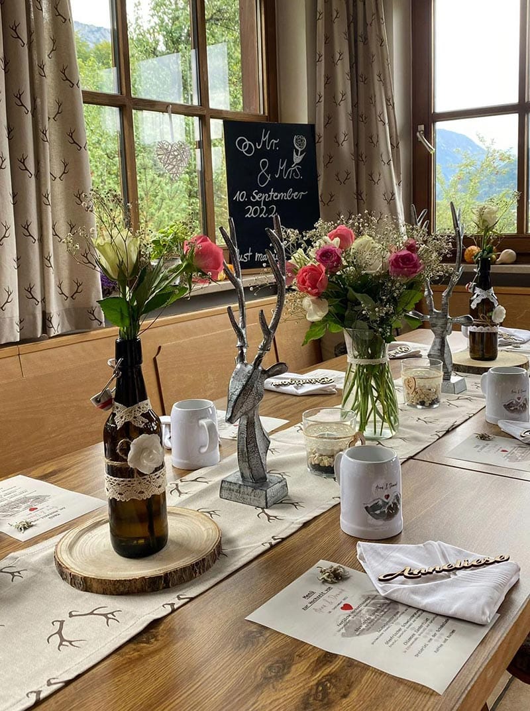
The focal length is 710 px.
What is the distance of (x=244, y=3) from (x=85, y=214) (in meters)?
1.71

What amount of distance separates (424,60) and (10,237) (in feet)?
9.07

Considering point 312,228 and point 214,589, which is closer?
point 214,589

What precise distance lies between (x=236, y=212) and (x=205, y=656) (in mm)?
2752

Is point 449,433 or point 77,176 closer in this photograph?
point 449,433

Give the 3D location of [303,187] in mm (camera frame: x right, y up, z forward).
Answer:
(192, 849, 3592)

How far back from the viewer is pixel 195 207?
11.0 ft

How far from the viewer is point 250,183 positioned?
3.38 m

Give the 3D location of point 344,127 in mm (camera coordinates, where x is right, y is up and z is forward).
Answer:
(405, 1166, 3645)

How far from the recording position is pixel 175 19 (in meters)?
3.16

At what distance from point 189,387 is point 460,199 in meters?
2.11

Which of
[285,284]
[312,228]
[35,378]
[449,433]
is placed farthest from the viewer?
[312,228]

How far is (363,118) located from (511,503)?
2967 mm

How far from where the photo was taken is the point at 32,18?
2.31m

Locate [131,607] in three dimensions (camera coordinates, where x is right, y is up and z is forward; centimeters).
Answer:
(-17, -31, 89)

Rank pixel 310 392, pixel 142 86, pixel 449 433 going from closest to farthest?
pixel 449 433, pixel 310 392, pixel 142 86

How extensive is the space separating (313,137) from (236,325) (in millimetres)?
2662

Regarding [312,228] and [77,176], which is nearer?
[77,176]

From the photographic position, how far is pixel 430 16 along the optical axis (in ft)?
12.9

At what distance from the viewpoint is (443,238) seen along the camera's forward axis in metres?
1.63

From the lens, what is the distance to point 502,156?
382 centimetres

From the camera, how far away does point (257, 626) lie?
84 cm

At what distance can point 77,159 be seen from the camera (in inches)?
97.3
